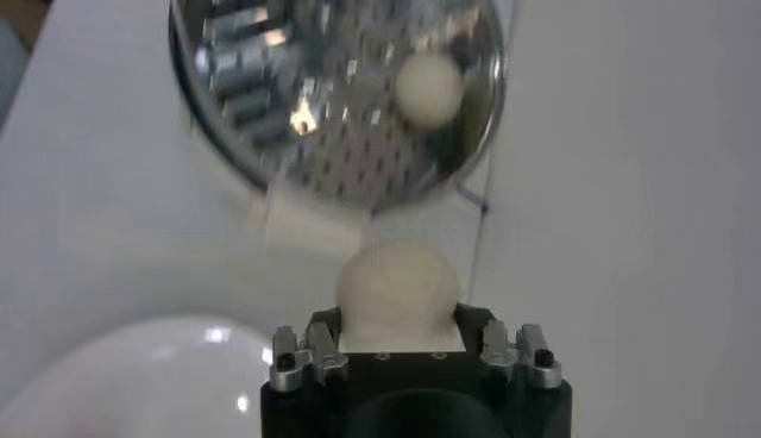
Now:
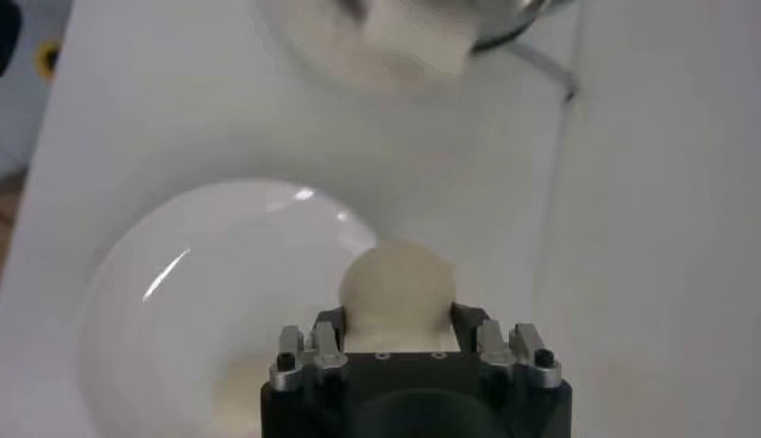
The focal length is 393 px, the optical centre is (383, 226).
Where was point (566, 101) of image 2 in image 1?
[482, 215]
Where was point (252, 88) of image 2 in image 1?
[169, 228]
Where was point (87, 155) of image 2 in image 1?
out of view
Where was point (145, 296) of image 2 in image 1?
out of view
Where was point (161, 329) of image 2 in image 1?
out of view
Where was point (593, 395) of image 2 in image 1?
out of view
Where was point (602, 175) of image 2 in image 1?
[512, 283]
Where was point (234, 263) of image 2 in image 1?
[140, 405]
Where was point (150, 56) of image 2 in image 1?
[63, 204]
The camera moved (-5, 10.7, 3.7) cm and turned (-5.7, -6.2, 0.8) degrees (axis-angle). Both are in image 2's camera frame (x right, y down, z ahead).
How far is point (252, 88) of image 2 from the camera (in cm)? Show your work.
Match in image 1: (169, 228)
Lens distortion: small
Without the rotation = (169, 228) rotated by (5.7, 6.2, -0.8) degrees = (220, 192)
Disparity in y = 192 - 88 = 104 px
Pixels from centre = 192 - 226 = -34 px
Depth = (focal length × move down - pixels from centre × move ahead) / disparity = (393 × 10.7 - (-34) × 3.7) / 104 = (4205.1 - (-125.8)) / 104 = 4330.9 / 104 = 41.6 cm
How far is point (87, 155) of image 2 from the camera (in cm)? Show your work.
Match in image 1: out of view, so can't triangulate
Depth ≈ 35.9 cm
